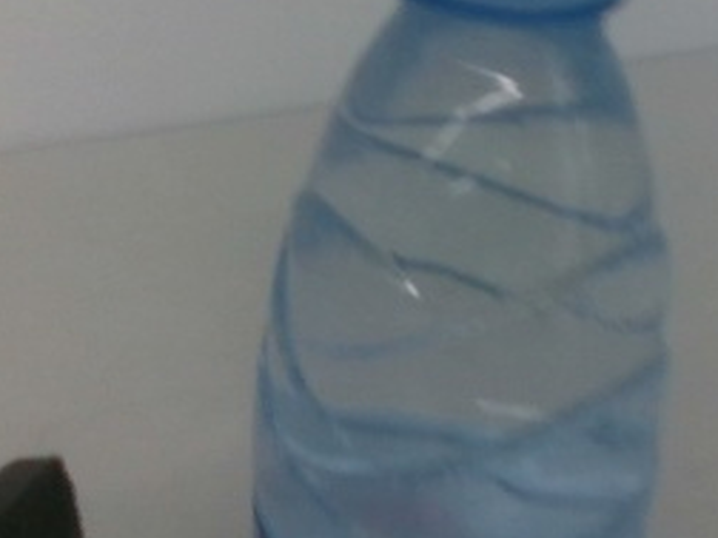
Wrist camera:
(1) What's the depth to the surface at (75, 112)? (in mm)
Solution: About 432mm
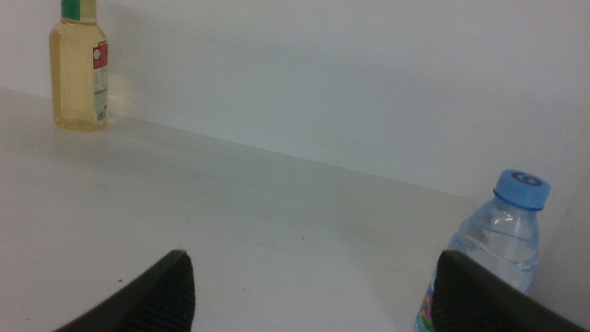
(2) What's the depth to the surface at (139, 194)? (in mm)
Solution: About 479mm
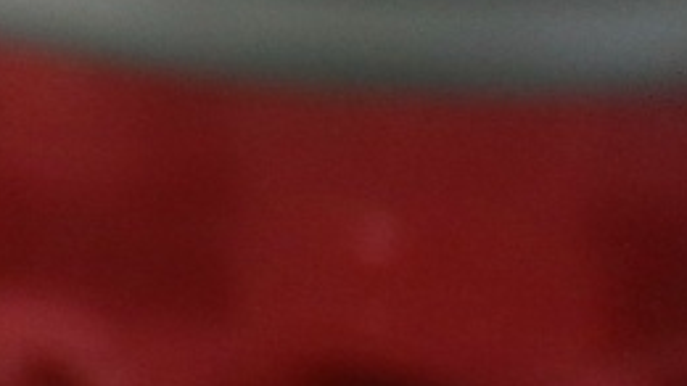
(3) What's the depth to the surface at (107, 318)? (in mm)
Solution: About 222mm
